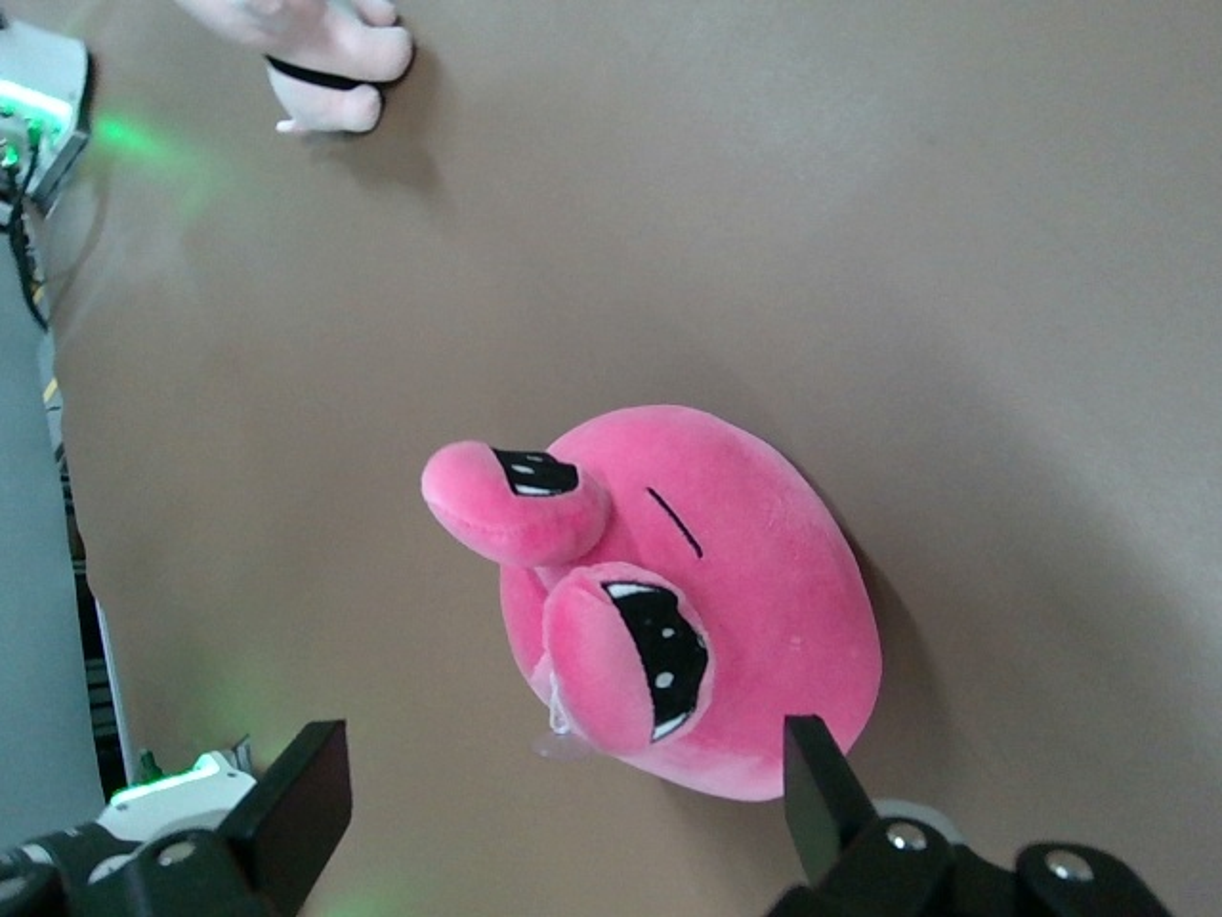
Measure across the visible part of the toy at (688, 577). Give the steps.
Real span ≈ 14.3 cm
Endpoints: (521, 671), (821, 503)
Apparent span = sqrt((821 - 521)^2 + (671 - 503)^2) = 344 px
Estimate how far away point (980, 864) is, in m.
0.106
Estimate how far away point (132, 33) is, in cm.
93.9
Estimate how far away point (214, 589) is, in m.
0.679
